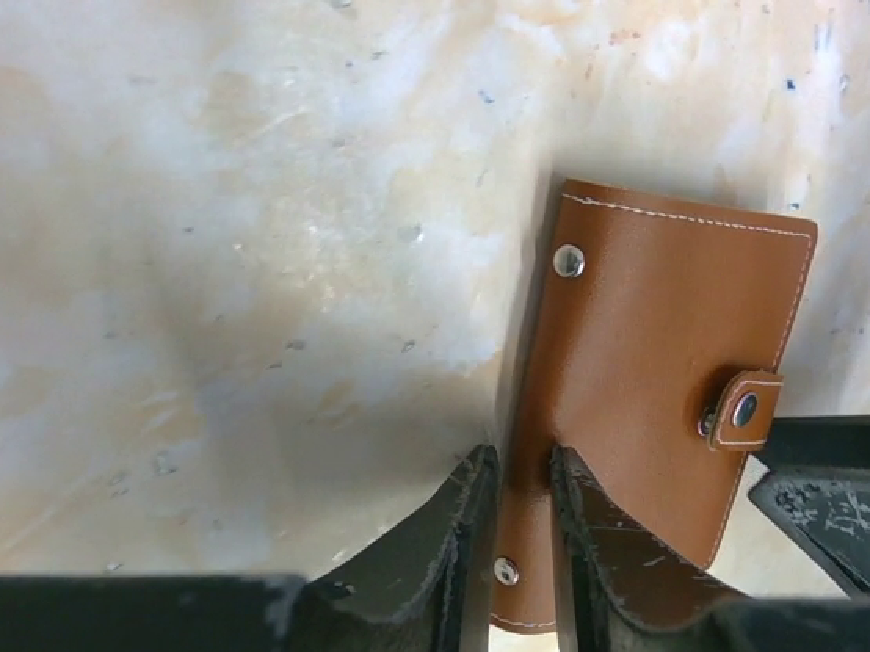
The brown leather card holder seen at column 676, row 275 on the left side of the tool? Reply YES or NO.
NO
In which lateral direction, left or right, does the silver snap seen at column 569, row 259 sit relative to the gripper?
The answer is right.
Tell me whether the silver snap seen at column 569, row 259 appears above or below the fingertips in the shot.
The silver snap seen at column 569, row 259 appears above the fingertips in the shot.
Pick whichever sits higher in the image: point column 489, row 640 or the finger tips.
The finger tips are higher in the image.
